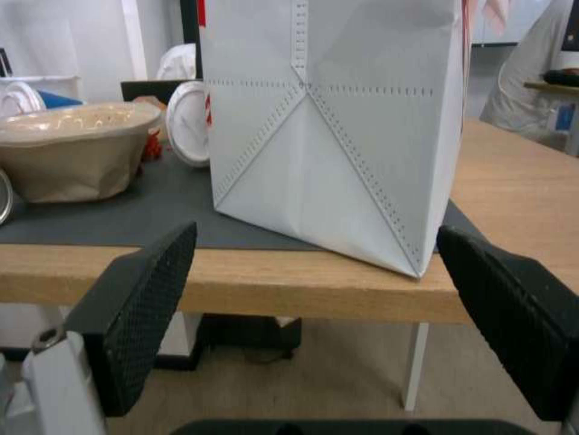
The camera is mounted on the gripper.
**Does the camera see point column 531, row 273 from a shorter distance than point column 388, row 161? Yes or no?**
yes

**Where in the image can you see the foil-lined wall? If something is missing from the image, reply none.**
none

**Point to the food delivery bag. If something is missing from the image, reply none.**
column 329, row 133

